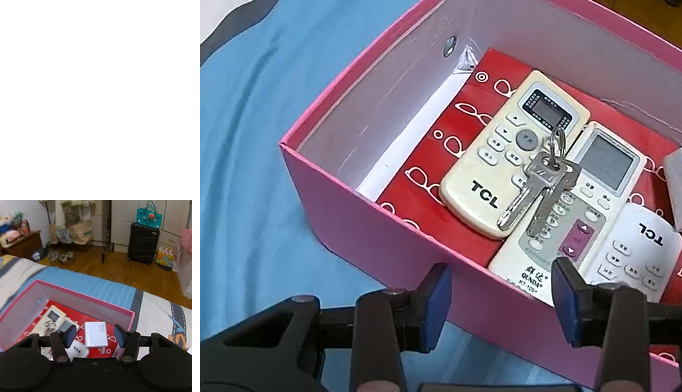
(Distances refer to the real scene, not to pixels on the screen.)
Tell me how far it is between point (437, 88) and point (287, 33). Reply in plain English.
=> The direct distance between point (437, 88) and point (287, 33) works out to 0.148 meters.
Which one's nearer, point (375, 263) or point (437, 88)? Reply in plain English.
=> In this photo, of point (375, 263) and point (437, 88), the one closer to the camera is point (375, 263).
What depth would a depth sensor at the camera report for point (217, 231)? Reply in plain English.
=> Point (217, 231) is at a depth of 0.245 meters.
Now find how far point (361, 288) is from point (375, 263). Reply in plain English.
=> Straight-line distance, point (375, 263) to point (361, 288): 0.038 meters.
I want to know how far point (528, 33) is from the camera. Reply in plain English.
=> Seen from the camera, point (528, 33) lies at a depth of 0.290 meters.
Could you tell me how far apart point (528, 33) and point (217, 231) really are? Reply in plain English.
=> The segment joining point (528, 33) and point (217, 231) has a length of 0.260 meters.
